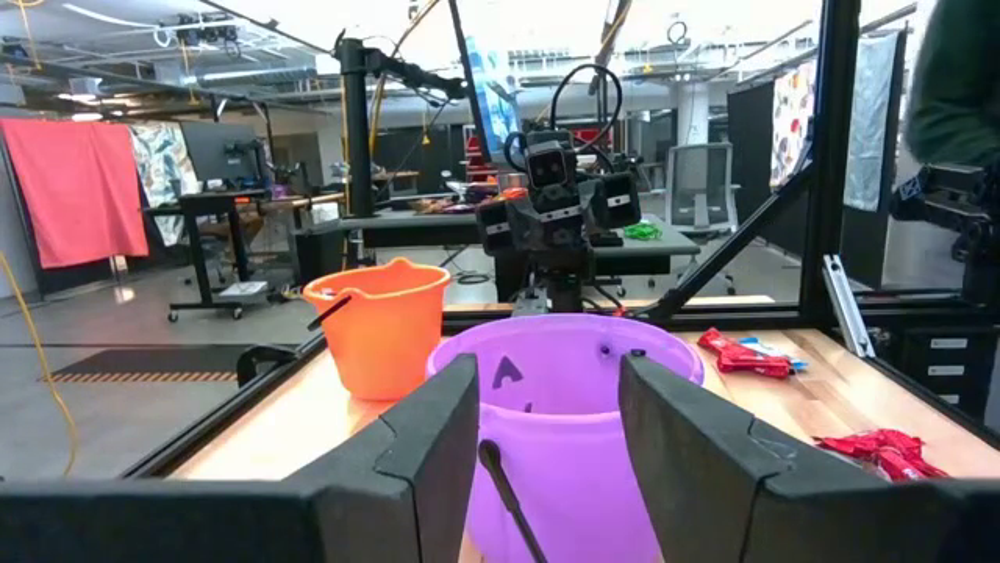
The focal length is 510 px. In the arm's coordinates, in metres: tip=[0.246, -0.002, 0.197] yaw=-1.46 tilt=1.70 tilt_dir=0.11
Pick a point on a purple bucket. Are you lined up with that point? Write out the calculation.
Purple bucket: at (564, 423)
Going straight down, the gripper lands: below the image
Offset right in the image ≈ 0.015 m
Offset up in the image ≈ 0.126 m
Image right, in the arm's axes = (cos(yaw), sin(yaw)) = (cos(-1.46), sin(-1.46)) = (0.111, -0.994)
Image up, in the arm's axes = (-sin(yaw), cos(yaw)) = (0.994, 0.111)
Move = offset right * image right + offset up * image up = 0.015 * (0.111, -0.994) + 0.126 * (0.994, 0.111) = (0.127, -0.001) m
Target = tip + move = (0.246, -0.002) + (0.127, -0.001) = (0.373, -0.003) m
Length of the move = sqrt(0.127^2 + (-0.001)^2) = 0.127 m
Lined up (within 0.02 m)? 0.127 >= 0.02, so no
